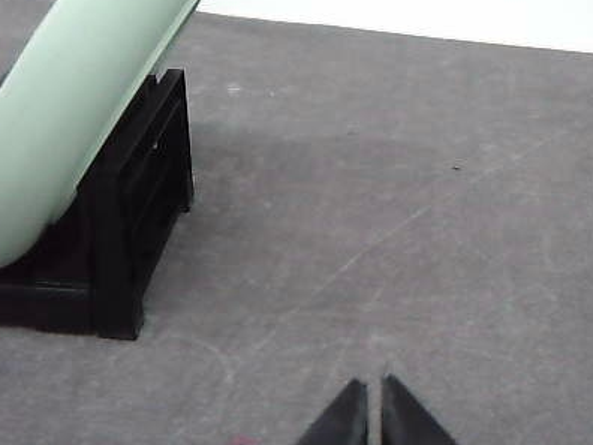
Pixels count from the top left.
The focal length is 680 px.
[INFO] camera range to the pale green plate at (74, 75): 22 centimeters
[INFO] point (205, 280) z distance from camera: 34 centimeters
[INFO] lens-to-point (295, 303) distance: 32 centimeters
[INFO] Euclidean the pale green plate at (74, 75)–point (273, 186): 21 centimeters
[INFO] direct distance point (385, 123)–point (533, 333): 24 centimeters
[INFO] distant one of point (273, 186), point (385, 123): point (385, 123)
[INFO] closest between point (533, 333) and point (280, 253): point (533, 333)
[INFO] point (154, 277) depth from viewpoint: 34 centimeters
